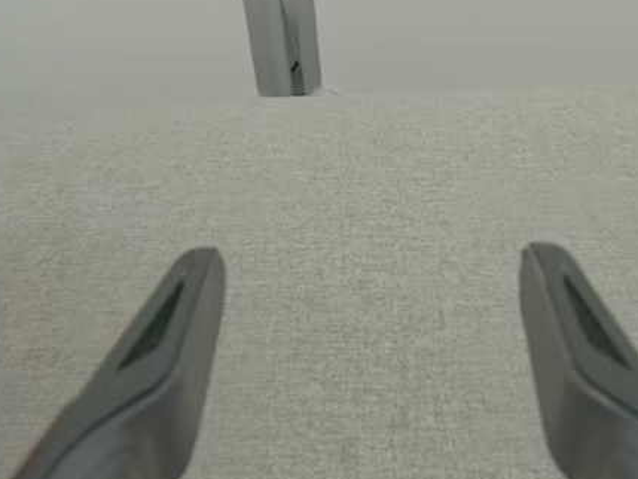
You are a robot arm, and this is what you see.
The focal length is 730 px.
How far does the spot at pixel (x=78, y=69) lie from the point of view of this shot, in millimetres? 740
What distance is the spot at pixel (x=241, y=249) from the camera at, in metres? 0.292
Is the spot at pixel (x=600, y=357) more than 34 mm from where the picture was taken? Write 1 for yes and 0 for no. 1
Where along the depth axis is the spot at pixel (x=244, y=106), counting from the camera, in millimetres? 419
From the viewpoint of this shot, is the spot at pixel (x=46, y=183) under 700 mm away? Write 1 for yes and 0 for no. 1
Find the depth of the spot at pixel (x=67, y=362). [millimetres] 246
